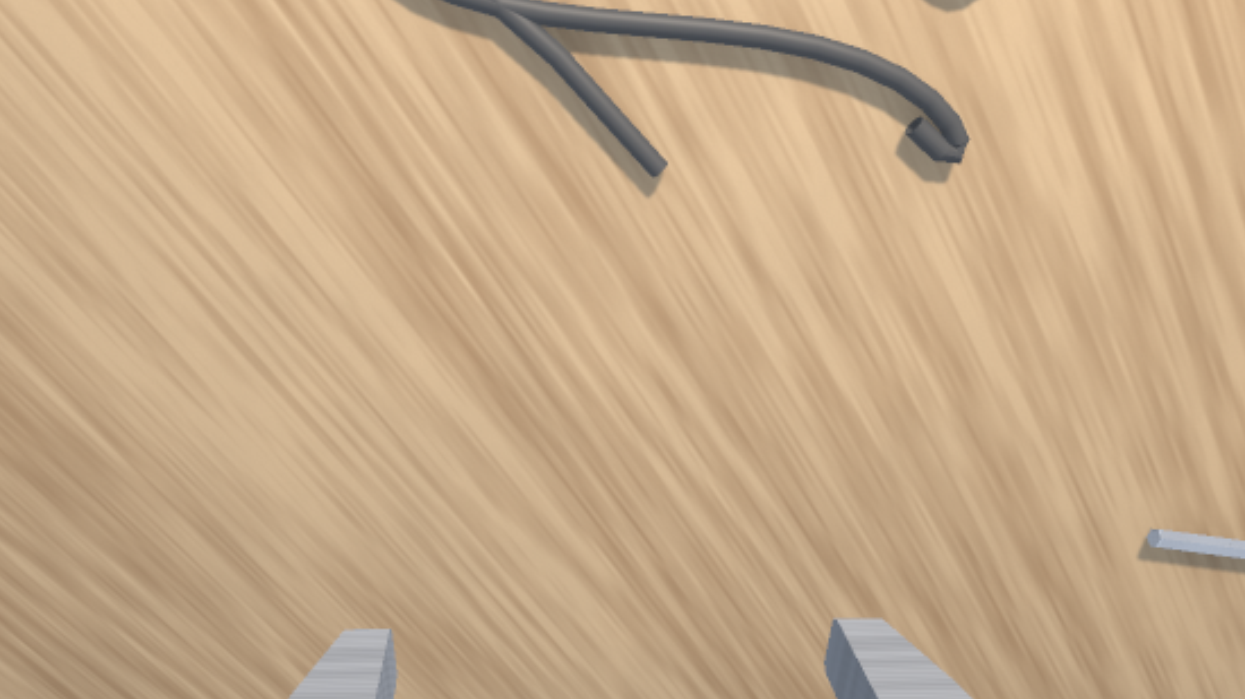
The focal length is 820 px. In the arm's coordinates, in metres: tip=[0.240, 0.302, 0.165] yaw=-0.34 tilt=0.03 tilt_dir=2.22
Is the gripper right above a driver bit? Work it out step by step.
Driver bit: at (1203, 544)
Spot straight below the gripper: (571, 278)
Gap right in the image ≈ 0.217 m
Gap up in the image ≈ -0.094 m
Image right, in the arm's axes = (cos(yaw), sin(yaw)) = (cos(-0.34), sin(-0.34)) = (0.943, -0.333)
Image up, in the arm's axes = (-sin(yaw), cos(yaw)) = (0.333, 0.943)
Move = gap right × image right + gap up × image up = 0.217 × (0.943, -0.333) + (-0.094) × (0.333, 0.943) = (0.173, -0.161) m
New position = tip + move = (0.240, 0.302) + (0.173, -0.161) = (0.413, 0.141) m
Distance to move = √(0.173² + (-0.161)²) = 0.236 m
Lined up (within 0.02 m)? 0.236 ≥ 0.02, so no
